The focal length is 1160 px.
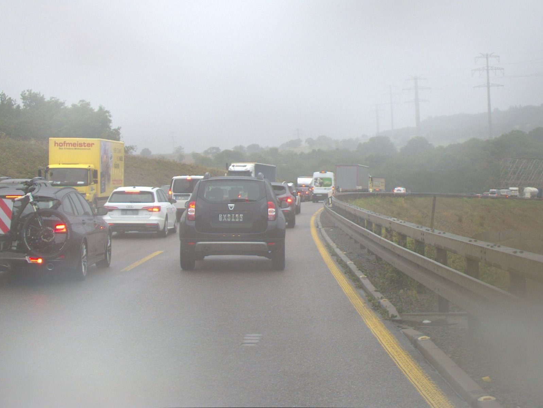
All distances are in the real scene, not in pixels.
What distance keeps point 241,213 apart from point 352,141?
3.55 meters

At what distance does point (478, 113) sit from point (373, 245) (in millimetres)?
2290

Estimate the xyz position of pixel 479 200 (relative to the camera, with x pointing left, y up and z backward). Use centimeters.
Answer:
(-284, 4, -1590)

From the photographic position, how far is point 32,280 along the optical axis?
1594 cm

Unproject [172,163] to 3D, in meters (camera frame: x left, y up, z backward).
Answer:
(1.61, 0.65, -18.91)

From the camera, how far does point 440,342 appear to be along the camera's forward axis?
411 inches

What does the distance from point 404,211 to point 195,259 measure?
4.38 m

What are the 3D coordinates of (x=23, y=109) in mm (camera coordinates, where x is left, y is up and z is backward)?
(3411, 1281, -15923)

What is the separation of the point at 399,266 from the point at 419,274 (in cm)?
29

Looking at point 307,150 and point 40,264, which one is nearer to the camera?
point 40,264

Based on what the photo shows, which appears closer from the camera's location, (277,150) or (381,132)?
(381,132)

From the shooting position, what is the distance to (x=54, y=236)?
52.6 ft

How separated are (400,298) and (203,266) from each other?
465 centimetres

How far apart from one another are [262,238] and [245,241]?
278 millimetres

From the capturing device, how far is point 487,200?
52.0 feet

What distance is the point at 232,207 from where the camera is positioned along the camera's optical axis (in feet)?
62.3

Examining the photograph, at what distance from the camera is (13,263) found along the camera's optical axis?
52.1ft

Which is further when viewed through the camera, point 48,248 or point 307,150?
point 307,150

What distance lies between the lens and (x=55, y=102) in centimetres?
1604

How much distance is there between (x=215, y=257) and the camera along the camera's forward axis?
19.2 m

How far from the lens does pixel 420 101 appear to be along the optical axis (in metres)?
16.0
